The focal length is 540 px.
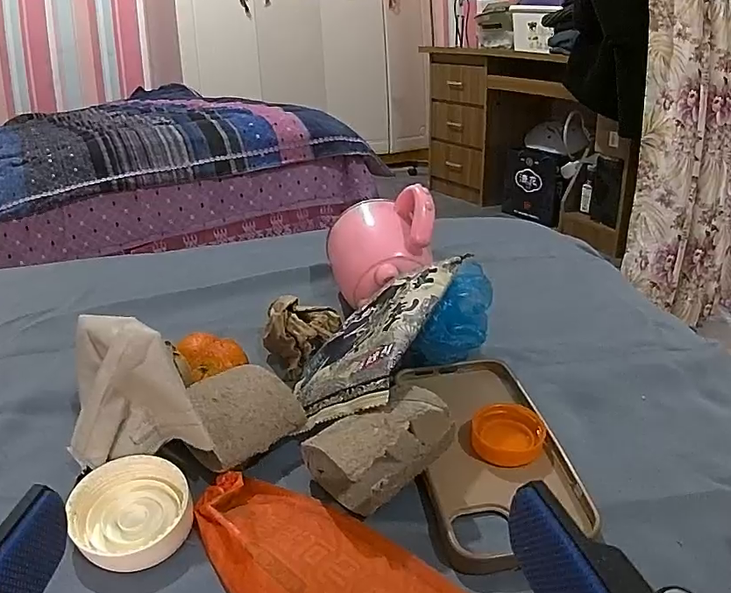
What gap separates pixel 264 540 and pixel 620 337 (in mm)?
310

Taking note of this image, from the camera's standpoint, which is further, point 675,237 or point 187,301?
point 675,237

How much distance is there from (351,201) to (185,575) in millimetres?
1268

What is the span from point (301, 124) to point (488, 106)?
1.29 m

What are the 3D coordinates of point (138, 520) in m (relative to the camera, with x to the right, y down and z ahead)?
(-0.102, 0.103, 0.219)

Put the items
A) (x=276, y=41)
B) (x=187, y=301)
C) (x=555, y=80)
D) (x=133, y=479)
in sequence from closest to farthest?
(x=133, y=479) → (x=187, y=301) → (x=555, y=80) → (x=276, y=41)

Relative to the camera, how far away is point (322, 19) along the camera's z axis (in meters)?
2.67

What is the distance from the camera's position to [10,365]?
1.088 ft

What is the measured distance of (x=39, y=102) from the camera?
2467 mm

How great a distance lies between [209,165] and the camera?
1189 mm

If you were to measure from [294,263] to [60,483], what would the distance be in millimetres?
284

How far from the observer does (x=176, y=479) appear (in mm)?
229

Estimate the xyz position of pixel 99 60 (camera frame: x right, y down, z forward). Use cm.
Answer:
(-143.9, -137.7, 258.8)

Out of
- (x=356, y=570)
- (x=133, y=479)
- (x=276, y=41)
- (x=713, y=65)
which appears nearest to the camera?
(x=356, y=570)

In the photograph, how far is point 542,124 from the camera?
2.34m

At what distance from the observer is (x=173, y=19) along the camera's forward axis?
235.2 cm

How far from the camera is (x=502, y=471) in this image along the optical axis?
260 millimetres

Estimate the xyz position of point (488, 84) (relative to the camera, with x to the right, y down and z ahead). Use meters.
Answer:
(0.572, -0.947, 2.265)

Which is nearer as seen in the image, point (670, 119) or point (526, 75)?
point (670, 119)

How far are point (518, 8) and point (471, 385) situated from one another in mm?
2564

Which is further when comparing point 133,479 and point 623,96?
point 623,96

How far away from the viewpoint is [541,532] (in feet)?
0.32

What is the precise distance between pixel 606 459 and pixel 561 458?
3.1cm
